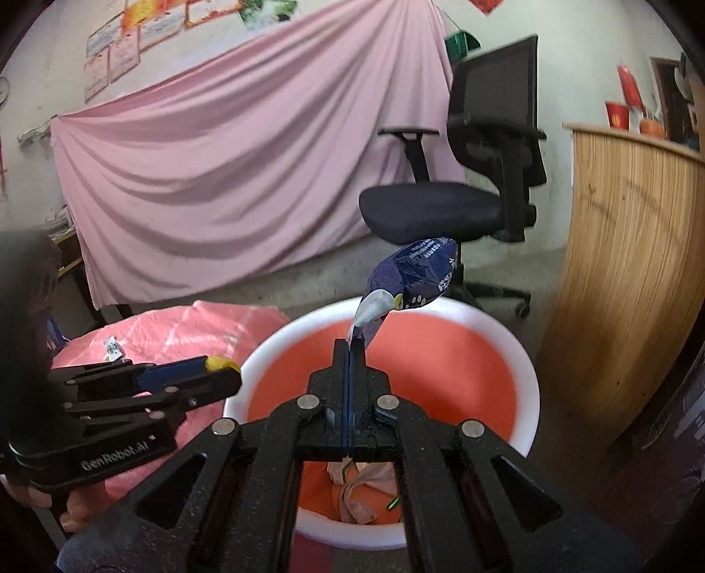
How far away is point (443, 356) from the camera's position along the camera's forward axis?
0.995 feet

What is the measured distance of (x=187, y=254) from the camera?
101.4 centimetres

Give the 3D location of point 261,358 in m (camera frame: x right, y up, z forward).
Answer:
(-0.093, -0.083, 0.273)

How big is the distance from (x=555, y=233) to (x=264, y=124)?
1.675 meters

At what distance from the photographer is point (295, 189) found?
0.988 meters

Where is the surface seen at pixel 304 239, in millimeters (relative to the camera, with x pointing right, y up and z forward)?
(-172, 167, 1060)

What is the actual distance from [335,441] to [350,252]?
1.142 m

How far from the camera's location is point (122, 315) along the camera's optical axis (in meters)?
1.122

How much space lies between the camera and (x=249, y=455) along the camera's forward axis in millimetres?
62

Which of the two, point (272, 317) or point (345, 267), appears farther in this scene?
point (345, 267)

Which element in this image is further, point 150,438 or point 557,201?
point 557,201

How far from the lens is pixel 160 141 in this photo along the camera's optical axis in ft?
2.656

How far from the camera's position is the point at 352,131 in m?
0.911

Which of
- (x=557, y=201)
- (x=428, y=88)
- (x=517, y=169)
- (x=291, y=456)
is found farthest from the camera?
(x=557, y=201)

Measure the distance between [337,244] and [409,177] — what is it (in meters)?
0.398

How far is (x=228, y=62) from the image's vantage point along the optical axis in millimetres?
717

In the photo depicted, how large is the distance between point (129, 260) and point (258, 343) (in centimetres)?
109.3
